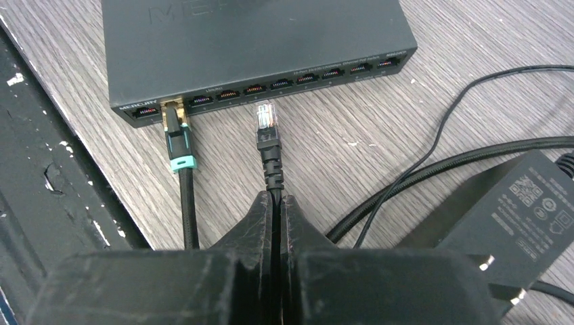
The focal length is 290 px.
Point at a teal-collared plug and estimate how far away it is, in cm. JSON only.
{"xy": [178, 131], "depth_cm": 14.1}
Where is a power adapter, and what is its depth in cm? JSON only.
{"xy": [503, 220], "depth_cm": 10.9}
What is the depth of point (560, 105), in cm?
17.1
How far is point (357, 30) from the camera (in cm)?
15.3
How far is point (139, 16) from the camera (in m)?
0.152
